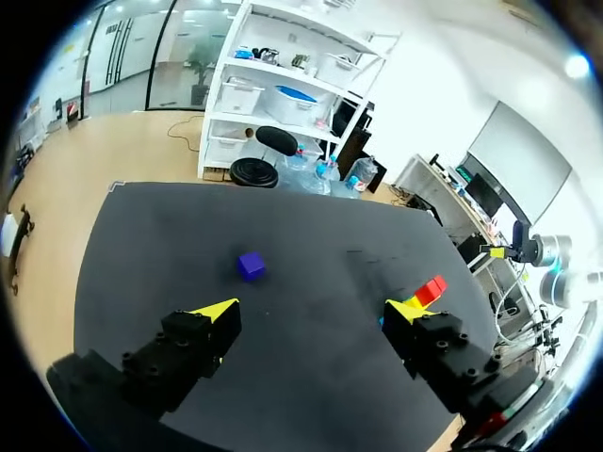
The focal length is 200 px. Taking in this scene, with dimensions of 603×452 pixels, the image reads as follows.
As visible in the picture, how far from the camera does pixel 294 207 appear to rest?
44.6 centimetres

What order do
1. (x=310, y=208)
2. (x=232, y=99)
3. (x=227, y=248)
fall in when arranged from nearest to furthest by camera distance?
(x=227, y=248) → (x=310, y=208) → (x=232, y=99)

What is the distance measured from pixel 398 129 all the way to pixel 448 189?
986 mm

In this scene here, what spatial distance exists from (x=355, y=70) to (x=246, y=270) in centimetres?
151.4

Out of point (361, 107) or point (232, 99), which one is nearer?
point (232, 99)

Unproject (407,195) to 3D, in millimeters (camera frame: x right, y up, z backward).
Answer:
(1599, 577, -2987)

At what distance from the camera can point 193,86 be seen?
198.6cm

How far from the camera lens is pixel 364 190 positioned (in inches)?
92.23

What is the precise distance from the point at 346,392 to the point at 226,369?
173 mm

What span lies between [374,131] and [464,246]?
1826mm

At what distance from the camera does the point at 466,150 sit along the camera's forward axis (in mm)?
2364

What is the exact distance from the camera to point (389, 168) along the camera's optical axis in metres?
2.57

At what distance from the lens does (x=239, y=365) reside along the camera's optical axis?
0.20 m

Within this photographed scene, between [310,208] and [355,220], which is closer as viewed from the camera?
[310,208]

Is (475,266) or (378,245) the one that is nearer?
(378,245)

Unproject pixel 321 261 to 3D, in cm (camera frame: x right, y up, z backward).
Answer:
(2.0, -5.9, -37.4)

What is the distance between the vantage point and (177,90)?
6.307 feet

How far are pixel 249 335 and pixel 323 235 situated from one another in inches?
10.10

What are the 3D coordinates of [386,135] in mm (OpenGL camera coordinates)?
(937, 1178, -2132)

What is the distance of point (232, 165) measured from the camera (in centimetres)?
110.4

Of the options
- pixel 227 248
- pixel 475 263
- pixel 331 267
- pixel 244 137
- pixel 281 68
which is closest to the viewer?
pixel 227 248

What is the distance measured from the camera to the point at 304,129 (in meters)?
1.42

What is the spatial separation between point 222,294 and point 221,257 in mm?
63
